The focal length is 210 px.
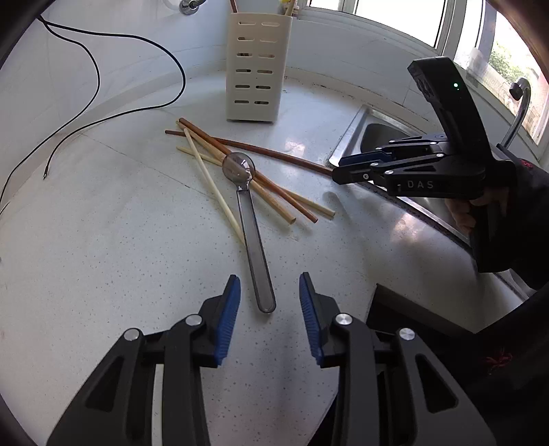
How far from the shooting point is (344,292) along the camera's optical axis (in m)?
0.144

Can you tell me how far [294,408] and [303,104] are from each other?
0.455 meters

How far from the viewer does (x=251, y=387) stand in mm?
99

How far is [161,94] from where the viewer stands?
1.219 feet

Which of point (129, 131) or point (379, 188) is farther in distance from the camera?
point (129, 131)

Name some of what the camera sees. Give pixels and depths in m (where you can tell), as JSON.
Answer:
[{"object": "white speckled counter", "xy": [103, 257], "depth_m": 0.133}, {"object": "metal spoon", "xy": [252, 233], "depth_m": 0.160}, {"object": "black cable", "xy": [99, 78]}, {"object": "cream slotted utensil holder", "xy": [256, 69], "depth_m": 0.214}]

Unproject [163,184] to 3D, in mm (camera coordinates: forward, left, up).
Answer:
(189, 108, 46)

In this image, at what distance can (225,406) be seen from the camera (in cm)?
8.9

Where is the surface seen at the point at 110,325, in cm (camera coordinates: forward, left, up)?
(10.4, 11.3, -6.7)

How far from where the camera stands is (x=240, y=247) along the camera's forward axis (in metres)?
0.157

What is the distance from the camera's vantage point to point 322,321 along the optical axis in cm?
7.7

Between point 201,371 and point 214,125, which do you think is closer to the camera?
point 201,371

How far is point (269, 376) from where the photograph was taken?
4.11 inches

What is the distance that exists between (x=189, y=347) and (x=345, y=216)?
17.0 cm

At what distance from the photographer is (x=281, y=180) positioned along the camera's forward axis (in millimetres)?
209

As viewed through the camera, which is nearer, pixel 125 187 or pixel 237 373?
pixel 237 373

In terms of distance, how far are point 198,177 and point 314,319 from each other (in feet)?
0.571

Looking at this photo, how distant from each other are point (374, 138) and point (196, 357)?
45.7cm
